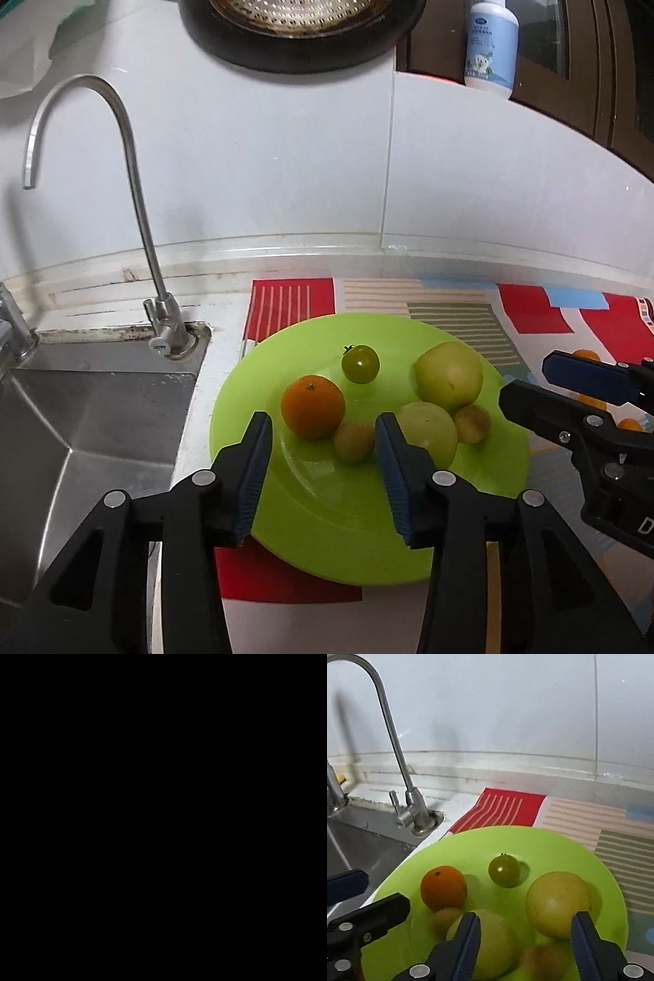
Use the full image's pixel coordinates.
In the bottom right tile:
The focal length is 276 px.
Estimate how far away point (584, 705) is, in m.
0.27
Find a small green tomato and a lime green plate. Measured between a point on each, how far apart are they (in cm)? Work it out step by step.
Small green tomato: pixel (504, 869), depth ≈ 23.4 cm
Lime green plate: pixel (593, 868), depth ≈ 23.2 cm
Gap in the image plane ≈ 7.6 cm
Depth gap = 23.4 - 23.2 = 0.2 cm
Distance = √(gap in the image plane² + depth gap²) = √(7.6² + 0.2²) = 7.6 cm
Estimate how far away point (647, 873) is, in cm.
24.0
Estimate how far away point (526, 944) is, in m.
0.20
